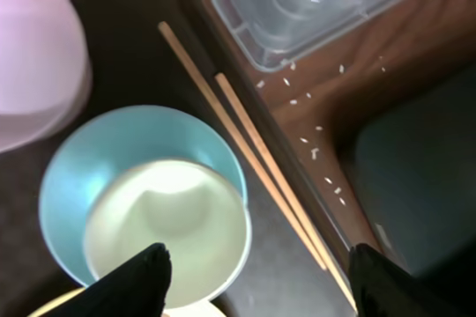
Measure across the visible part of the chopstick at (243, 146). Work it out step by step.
Real size ≈ 24.1 cm
Edges: (161, 22), (324, 268)
Apparent size = √((324 - 161)² + (268 - 22)²) = 295 px
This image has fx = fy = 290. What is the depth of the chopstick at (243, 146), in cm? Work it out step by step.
Depth = focal length × real size / apparent size = 290 × 24.1 / 295 = 23.7 cm
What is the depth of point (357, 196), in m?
0.253
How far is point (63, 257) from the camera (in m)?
0.163
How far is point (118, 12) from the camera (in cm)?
21.5
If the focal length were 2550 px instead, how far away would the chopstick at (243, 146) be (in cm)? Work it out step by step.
Depth = focal length × real size / apparent size = 2550 × 24.1 / 295 = 208.3 cm
